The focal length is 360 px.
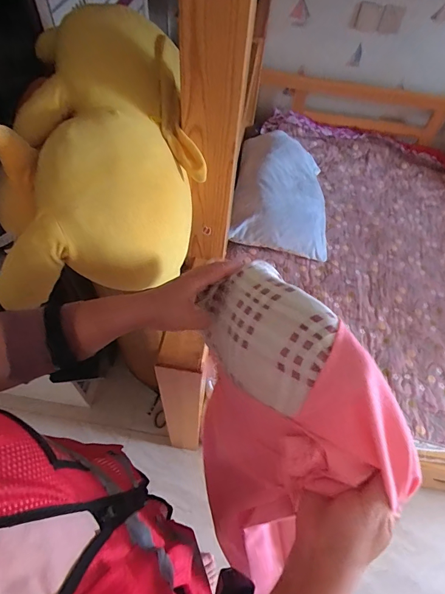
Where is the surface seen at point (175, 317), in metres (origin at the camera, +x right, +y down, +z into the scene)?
(-0.058, 0.026, 0.450)

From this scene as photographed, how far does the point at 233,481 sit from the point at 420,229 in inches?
53.90

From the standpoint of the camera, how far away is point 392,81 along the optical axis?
163.7 cm

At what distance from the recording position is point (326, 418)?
32.9 centimetres

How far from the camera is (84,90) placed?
1.953ft

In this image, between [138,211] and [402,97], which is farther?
[402,97]

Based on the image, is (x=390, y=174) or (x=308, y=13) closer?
(x=308, y=13)

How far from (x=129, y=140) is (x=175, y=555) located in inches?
22.25

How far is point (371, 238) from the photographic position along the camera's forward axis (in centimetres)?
144.7

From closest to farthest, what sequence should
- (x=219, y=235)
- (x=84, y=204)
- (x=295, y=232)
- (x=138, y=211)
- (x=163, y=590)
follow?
(x=163, y=590)
(x=84, y=204)
(x=138, y=211)
(x=219, y=235)
(x=295, y=232)

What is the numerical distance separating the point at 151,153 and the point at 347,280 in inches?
37.00

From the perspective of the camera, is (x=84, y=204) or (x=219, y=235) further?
(x=219, y=235)

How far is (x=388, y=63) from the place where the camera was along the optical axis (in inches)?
61.96

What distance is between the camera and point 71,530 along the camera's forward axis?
10.57 inches

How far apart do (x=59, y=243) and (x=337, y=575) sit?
48.7 centimetres

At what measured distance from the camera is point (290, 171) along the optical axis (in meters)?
1.389

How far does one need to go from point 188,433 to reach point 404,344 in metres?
0.825

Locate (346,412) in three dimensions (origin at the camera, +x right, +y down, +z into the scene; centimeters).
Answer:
(10.9, 10.2, 31.8)

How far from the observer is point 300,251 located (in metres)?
1.328

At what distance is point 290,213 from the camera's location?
1.286 m

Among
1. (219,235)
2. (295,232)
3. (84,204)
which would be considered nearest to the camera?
(84,204)

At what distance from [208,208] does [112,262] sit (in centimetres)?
27.7

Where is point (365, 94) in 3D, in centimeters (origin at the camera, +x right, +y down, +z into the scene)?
(65.6, -92.6, 168.0)
